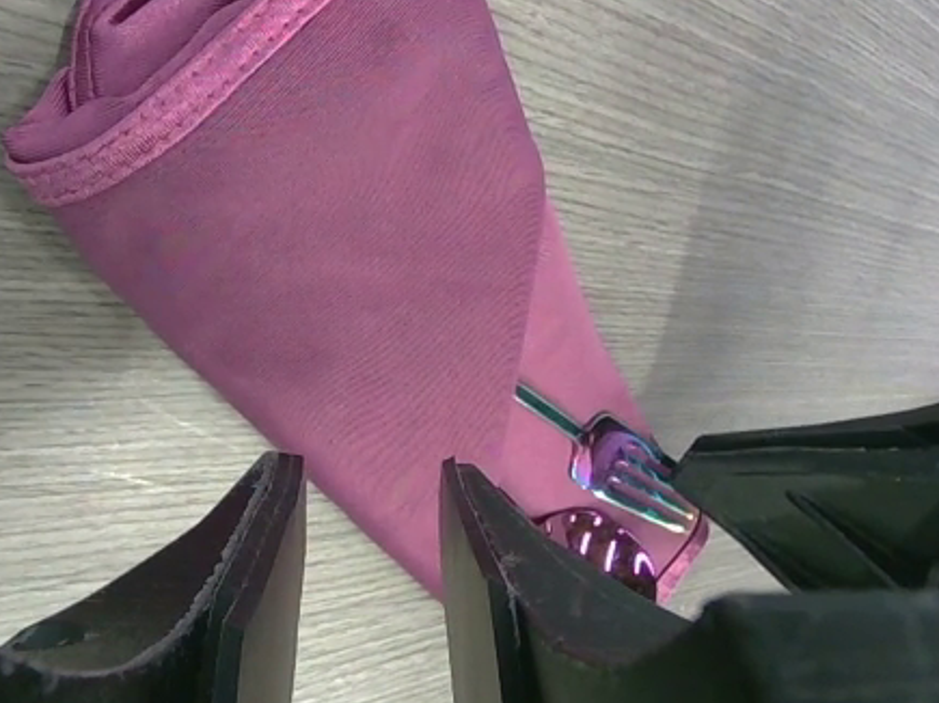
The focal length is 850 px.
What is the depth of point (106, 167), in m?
0.128
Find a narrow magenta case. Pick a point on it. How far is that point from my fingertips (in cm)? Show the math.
Where the fingertips would meet: pixel (369, 477), depth: about 14.9 cm
Narrow magenta case: pixel (344, 218), depth: about 16.2 cm
Forward = object depth - fingertip depth = 16.2 - 14.9 = 1.3 cm
Right of the fingertips: about -0.5 cm
Down from the fingertips: about -4.8 cm
Distance = sqrt(forward^2 + right^2 + down^2) = sqrt(1.3^2 + (-0.5)^2 + (-4.8)^2) = 5.0 cm
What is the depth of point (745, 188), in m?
0.288
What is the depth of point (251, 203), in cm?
15.0
